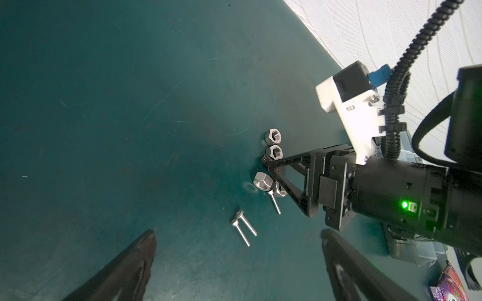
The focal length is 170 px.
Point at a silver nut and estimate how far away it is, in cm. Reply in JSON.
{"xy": [263, 181], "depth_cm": 21.4}
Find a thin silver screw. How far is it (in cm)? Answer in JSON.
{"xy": [240, 214], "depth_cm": 20.6}
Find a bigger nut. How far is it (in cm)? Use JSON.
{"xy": [273, 151], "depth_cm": 25.0}
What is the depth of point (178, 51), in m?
0.224
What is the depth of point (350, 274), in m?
0.075
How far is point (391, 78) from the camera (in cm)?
12.5
